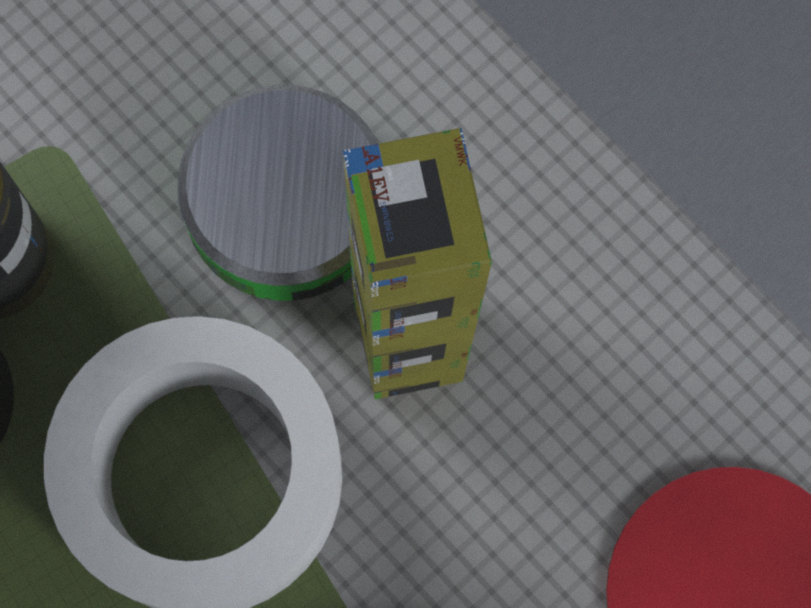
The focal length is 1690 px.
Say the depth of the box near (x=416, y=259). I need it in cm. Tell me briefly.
In this image, the depth of the box near (x=416, y=259) is roughly 50.7 centimetres.
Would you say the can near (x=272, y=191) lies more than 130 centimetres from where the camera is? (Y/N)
N.
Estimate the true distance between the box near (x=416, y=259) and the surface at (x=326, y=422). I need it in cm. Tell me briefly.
The box near (x=416, y=259) and the surface at (x=326, y=422) are 15.1 centimetres apart.
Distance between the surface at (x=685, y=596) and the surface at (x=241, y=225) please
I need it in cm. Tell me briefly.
Measured point to point, the surface at (x=685, y=596) and the surface at (x=241, y=225) are 23.1 centimetres apart.
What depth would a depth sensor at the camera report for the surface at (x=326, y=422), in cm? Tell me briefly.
Relative to the camera, the surface at (x=326, y=422) sits at a depth of 64.2 centimetres.
